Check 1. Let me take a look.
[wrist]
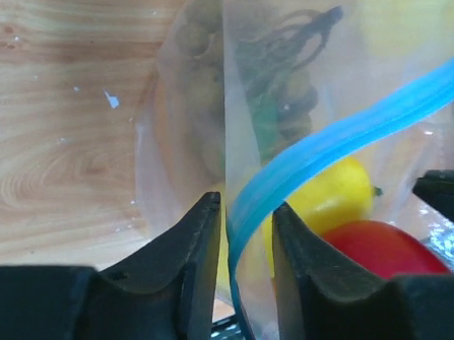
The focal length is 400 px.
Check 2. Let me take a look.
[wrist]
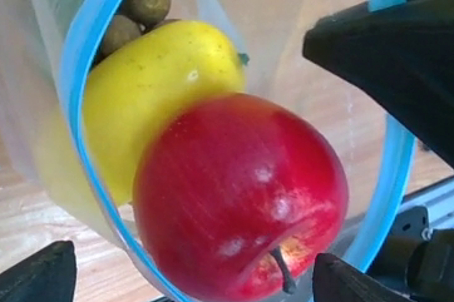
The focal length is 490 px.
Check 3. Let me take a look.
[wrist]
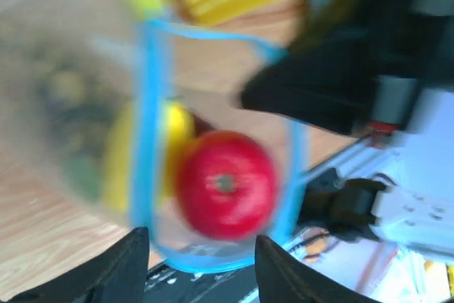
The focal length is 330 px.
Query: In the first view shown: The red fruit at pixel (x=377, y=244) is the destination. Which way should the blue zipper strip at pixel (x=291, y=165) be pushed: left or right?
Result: right
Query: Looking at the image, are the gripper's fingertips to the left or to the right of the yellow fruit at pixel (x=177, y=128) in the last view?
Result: right
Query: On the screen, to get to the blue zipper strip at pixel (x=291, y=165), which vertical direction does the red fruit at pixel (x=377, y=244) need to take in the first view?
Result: up
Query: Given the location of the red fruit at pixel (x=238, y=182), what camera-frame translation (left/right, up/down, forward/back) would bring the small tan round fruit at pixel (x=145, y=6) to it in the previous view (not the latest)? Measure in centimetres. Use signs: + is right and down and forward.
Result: (3.6, 8.1, -6.3)
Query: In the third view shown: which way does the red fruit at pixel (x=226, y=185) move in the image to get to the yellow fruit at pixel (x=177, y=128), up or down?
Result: up
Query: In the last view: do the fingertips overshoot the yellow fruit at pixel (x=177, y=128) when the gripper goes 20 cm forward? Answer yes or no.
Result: yes
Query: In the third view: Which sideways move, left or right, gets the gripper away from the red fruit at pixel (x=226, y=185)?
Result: left
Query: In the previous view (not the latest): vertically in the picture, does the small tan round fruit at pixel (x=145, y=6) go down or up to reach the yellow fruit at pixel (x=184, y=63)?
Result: down
